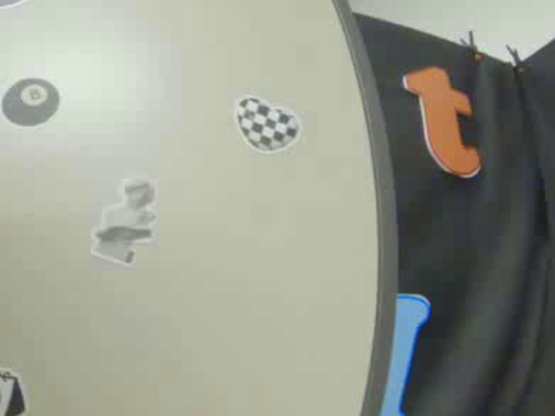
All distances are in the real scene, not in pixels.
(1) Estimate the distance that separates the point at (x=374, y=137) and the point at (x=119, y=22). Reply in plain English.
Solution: Approximately 213 mm.
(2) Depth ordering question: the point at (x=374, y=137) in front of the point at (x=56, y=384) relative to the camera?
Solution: No.
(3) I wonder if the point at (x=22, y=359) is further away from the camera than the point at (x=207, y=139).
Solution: No.
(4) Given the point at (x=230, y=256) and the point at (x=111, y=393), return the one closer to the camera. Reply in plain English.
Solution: The point at (x=111, y=393), it seems.
